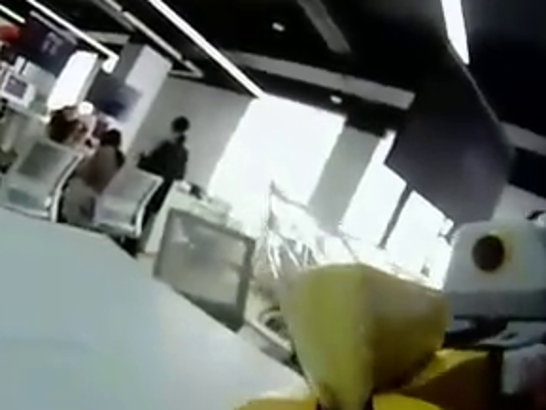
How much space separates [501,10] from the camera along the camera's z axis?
2.045m

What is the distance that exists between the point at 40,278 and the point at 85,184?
246.5 centimetres

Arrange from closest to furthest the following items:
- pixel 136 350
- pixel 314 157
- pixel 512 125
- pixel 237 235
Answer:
pixel 136 350, pixel 237 235, pixel 512 125, pixel 314 157

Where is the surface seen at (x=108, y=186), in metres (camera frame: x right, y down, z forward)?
(-1.226, -0.132, 2.787)

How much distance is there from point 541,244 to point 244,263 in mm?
1505

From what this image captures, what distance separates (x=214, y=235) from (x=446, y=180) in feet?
3.137

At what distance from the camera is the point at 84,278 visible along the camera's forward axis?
0.837 metres

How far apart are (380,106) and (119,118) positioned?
297.8cm

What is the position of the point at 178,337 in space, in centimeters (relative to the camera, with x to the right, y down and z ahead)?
(-20.8, 27.6, 80.2)

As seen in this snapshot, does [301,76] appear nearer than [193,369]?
No

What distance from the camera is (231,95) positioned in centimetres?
574.0

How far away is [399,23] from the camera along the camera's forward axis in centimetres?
291.6

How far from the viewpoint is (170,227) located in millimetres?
1475

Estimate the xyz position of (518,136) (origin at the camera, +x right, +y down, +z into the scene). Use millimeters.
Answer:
(2240, -635, 3147)

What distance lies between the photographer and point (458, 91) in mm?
905

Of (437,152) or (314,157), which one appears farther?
(314,157)

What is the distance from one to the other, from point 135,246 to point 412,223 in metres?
2.826

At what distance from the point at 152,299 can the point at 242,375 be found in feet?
1.029

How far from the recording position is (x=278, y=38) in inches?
162.58

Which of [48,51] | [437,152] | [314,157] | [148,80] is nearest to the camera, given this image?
[437,152]

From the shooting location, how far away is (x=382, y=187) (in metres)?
4.566

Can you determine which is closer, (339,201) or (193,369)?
(193,369)

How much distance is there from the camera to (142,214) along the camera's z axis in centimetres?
328.8
